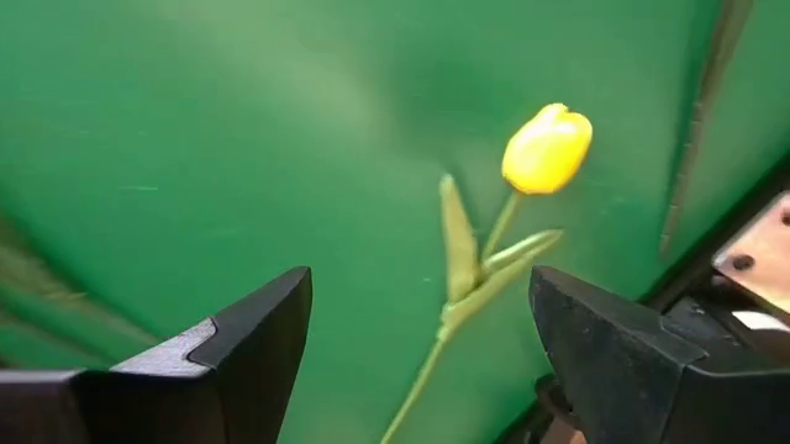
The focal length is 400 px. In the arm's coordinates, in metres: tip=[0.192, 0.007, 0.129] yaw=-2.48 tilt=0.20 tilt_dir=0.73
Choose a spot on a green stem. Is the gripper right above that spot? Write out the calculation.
Green stem: at (511, 205)
Spot straight below the gripper: (459, 163)
Offset right in the picture ~ 0.033 m
Offset up in the picture ~ -0.024 m
Picture right, in the arm's axes = (cos(yaw), sin(yaw)) = (cos(-2.48), sin(-2.48)) = (-0.789, -0.614)
Picture up, in the arm's axes = (-sin(yaw), cos(yaw)) = (0.614, -0.789)
Move = offset right * picture right + offset up * picture up = 0.033 * (-0.789, -0.614) + (-0.024) * (0.614, -0.789) = (-0.041, -0.001) m
Goal = tip + move = (0.192, 0.007) + (-0.041, -0.001) = (0.151, 0.006) m
Distance to move = sqrt((-0.041)**2 + (-0.001)**2) = 0.041 m
Lined up (within 0.02 m)? 0.041 >= 0.02, so no
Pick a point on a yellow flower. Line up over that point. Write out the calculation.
Yellow flower: at (549, 143)
Spot straight below the gripper: (459, 163)
Offset right in the picture ~ 0.045 m
Offset up in the picture ~ 0.019 m
Picture right, in the arm's axes = (cos(yaw), sin(yaw)) = (cos(-2.48), sin(-2.48)) = (-0.789, -0.614)
Picture up, in the arm's axes = (-sin(yaw), cos(yaw)) = (0.614, -0.789)
Move = offset right * picture right + offset up * picture up = 0.045 * (-0.789, -0.614) + 0.019 * (0.614, -0.789) = (-0.024, -0.043) m
Goal = tip + move = (0.192, 0.007) + (-0.024, -0.043) = (0.168, -0.036) m
Distance to move = sqrt((-0.024)**2 + (-0.043)**2) = 0.049 m
Lined up already (within 0.02 m)? 0.049 >= 0.02, so no
